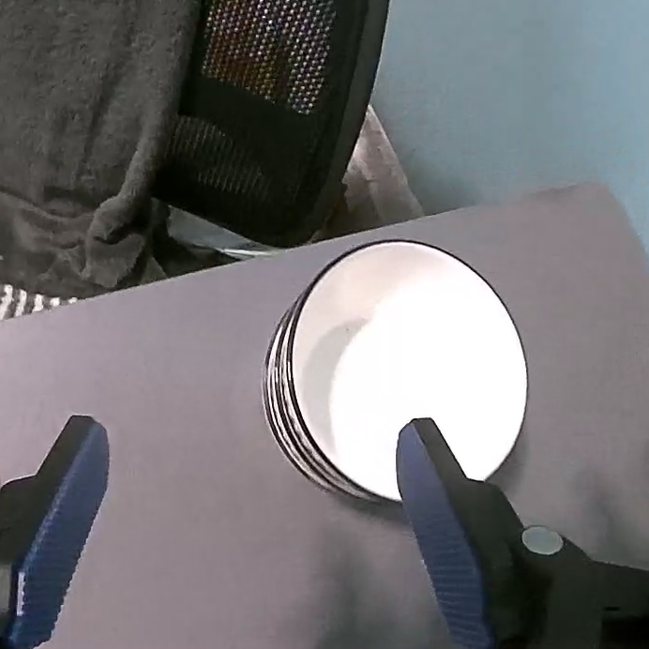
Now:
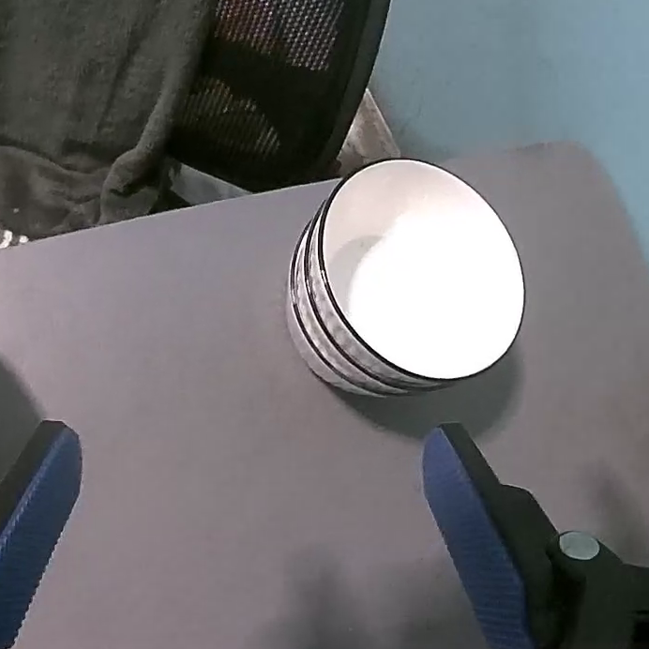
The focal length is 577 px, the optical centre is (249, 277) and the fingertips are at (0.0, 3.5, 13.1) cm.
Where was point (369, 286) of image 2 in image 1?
[357, 370]
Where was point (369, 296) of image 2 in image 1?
[357, 381]
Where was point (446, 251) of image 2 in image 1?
[441, 327]
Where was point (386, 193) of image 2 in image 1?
[372, 276]
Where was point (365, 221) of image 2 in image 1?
[350, 305]
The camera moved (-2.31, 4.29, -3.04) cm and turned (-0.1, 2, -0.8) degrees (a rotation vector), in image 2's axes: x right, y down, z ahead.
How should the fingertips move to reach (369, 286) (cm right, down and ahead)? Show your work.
Match in image 1: (357, 370)
Lens distortion: small
With the camera's turn undone = (357, 370) rotated by (0.1, -2, 0.8) degrees = (335, 370)
Disparity in y = 370 − 286 = 84 px
Pixels from centre = 370 − 277 = 93 px
Depth = (focal length × move down − pixels from centre × move ahead) / disparity = (577 × 4.29 − 93 × (-3.04)) / 84 = (2475.33 − (-282.72)) / 84 = 2758.05 / 84 = 32.8 cm
Right of the camera ≈ 7.0 cm
Down from the camera ≈ 0.5 cm
From the fingertips = (right, down, depth) − fingertips = (7.0, 0.5, 32.8) − (0.0, 3.5, 13.1) = (7.0, -3.0, 19.7) cm
Between the fingers? no
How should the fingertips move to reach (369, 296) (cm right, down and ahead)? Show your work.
Match in image 1: (357, 381)
Lens distortion: small
With the camera's turn undone = (357, 381) rotated by (0.1, -2, 0.8) degrees = (335, 381)
Disparity in y = 381 − 296 = 85 px
Pixels from centre = 381 − 277 = 104 px
Depth = (focal length × move down − pixels from centre × move ahead) / disparity = (577 × 4.29 − 104 × (-3.04)) / 85 = (2475.33 − (-316.16)) / 85 = 2791.49 / 85 = 32.8 cm
Right of the camera ≈ 7.0 cm
Down from the camera ≈ 1.1 cm
From the fingertips = (right, down, depth) − fingertips = (7.0, 1.1, 32.8) − (0.0, 3.5, 13.1) = (7.0, -2.4, 19.7) cm
Between the fingers? no
